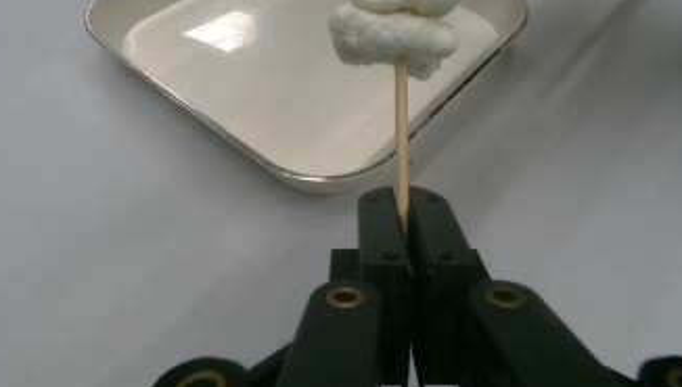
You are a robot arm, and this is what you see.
The spot at (176,44) sits deeper in the scene than the spot at (540,162), by 30 millimetres.
Of the spot at (448,157) and the spot at (180,310), the shallower in depth is the spot at (180,310).
The spot at (88,304) has a depth from the camera of 138 millimetres.
In camera coordinates, the spot at (220,252) has a depth of 149 millimetres.
Relative to the camera, the spot at (128,30) sits at a depth of 206 millimetres.
The spot at (180,310) lies at a distance from the spot at (176,44) of about 124 millimetres.
